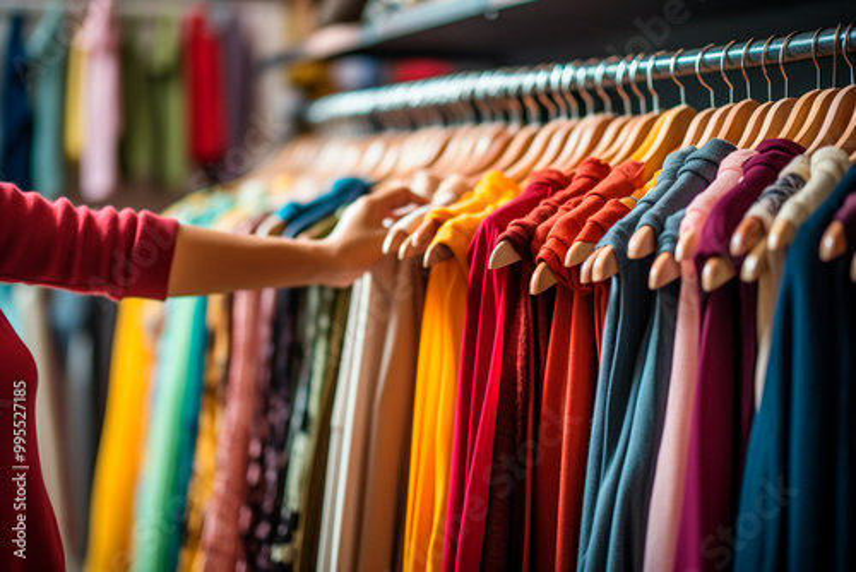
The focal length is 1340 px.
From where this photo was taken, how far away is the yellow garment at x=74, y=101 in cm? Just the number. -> 475
